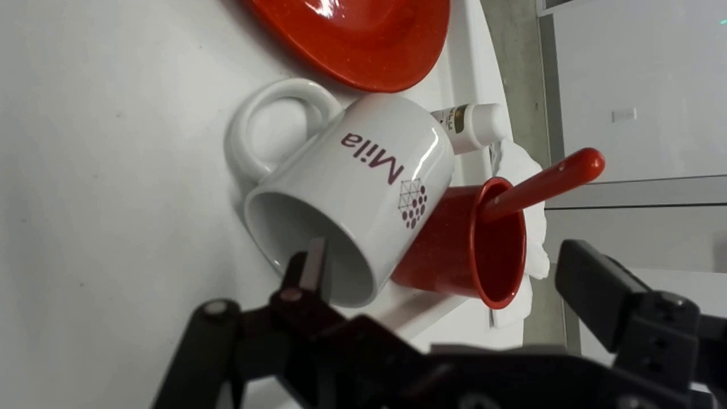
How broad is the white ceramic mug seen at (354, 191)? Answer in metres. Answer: about 0.116 metres
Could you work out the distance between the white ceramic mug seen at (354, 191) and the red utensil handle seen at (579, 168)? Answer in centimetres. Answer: about 10.7 centimetres
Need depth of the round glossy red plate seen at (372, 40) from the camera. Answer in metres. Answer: about 0.306 metres
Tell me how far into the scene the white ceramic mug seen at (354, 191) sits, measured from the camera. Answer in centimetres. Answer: about 18.4 centimetres
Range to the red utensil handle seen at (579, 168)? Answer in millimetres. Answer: about 196 millimetres
